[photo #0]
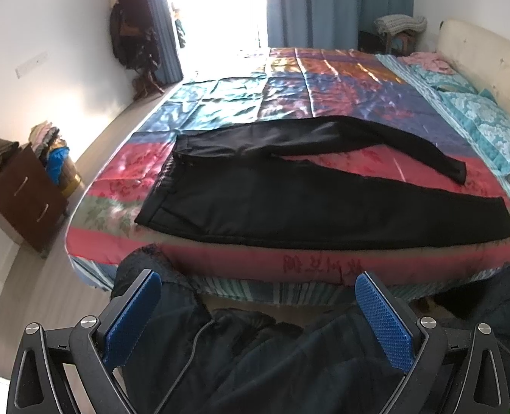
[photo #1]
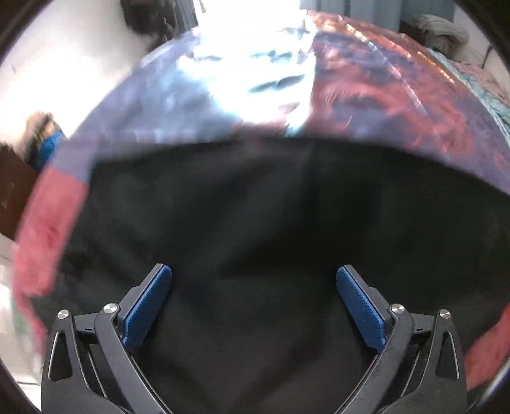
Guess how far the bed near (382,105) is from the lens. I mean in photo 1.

0.185 metres

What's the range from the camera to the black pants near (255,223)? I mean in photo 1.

0.130 metres

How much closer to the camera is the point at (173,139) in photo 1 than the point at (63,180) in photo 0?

1.085 metres

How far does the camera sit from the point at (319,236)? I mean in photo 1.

0.124 metres

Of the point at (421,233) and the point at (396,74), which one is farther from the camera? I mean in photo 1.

the point at (396,74)

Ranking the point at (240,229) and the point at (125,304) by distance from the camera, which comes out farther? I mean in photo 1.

the point at (240,229)

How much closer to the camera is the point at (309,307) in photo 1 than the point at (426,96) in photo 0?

0.773 metres

